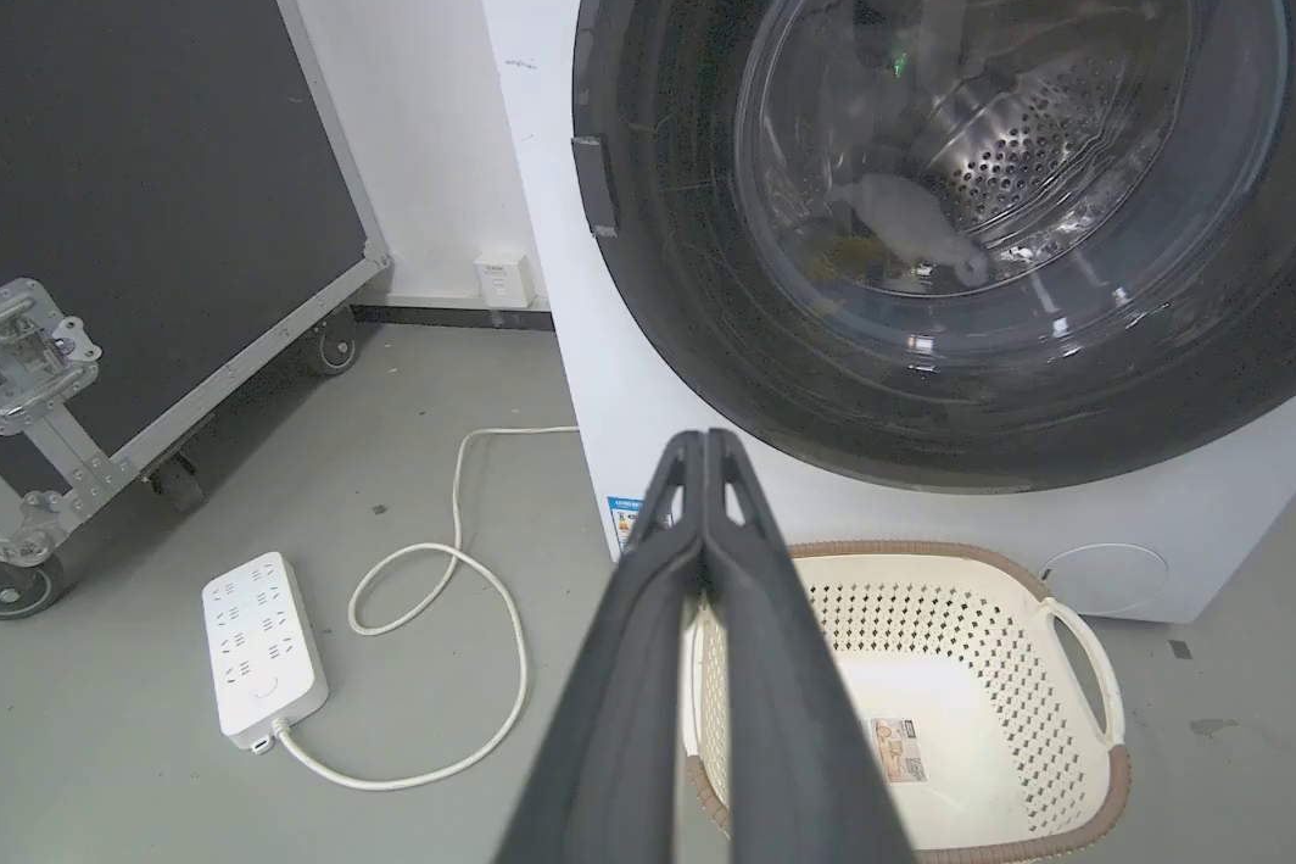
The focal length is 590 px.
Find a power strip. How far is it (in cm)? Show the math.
Location: (269, 683)
Edge pixels: (212, 667), (313, 639)
Size in pixels = sqrt((313 - 212)^2 + (667 - 639)^2) = 105 px
Real size ≈ 11.3 cm
Depth = focal length * real size / size in pixels = 590 * 11.3 / 105 = 63.5 cm
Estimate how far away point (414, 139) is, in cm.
101.3
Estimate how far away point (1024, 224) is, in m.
0.425
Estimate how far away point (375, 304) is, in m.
1.233
